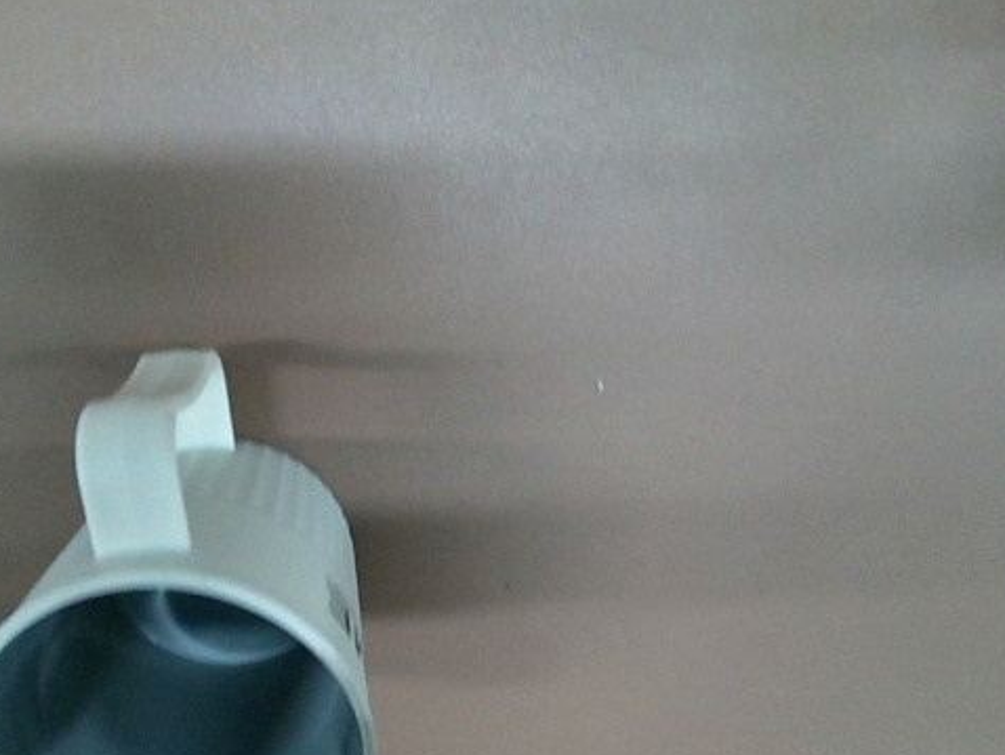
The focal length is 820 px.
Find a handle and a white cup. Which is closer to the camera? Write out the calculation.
Handle: pixel (167, 411), depth: about 16.6 cm
White cup: pixel (177, 665), depth: about 25.4 cm
Depths: 16.6 < 25.4
Answer: handle
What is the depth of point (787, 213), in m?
0.232
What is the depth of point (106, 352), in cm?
22.8
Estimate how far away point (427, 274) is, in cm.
22.9
